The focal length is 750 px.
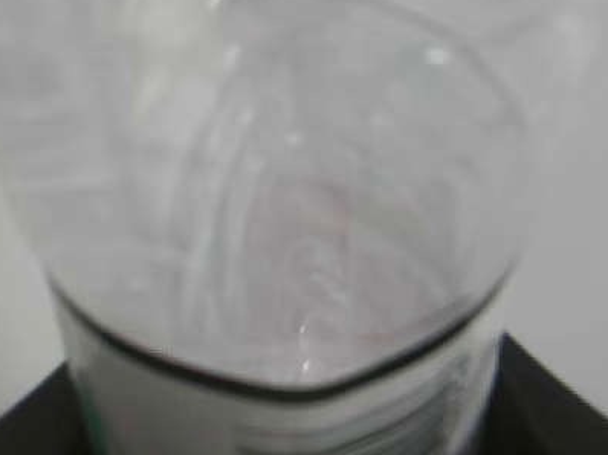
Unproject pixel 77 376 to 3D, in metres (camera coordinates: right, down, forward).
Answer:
(-0.028, 0.018, 0.093)

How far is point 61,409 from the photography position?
8.5 cm

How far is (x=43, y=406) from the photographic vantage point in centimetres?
8.6

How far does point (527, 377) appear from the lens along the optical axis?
3.60 inches

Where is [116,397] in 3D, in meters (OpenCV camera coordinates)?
(-0.023, 0.021, 0.094)

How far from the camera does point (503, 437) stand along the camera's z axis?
8.4cm

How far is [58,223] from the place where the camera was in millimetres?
271

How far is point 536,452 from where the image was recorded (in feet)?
0.252

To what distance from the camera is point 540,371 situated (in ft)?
0.306

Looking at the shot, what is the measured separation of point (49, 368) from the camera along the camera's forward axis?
24.9cm

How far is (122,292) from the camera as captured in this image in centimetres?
25.5

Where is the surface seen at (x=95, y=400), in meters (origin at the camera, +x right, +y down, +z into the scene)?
(-0.024, 0.020, 0.089)
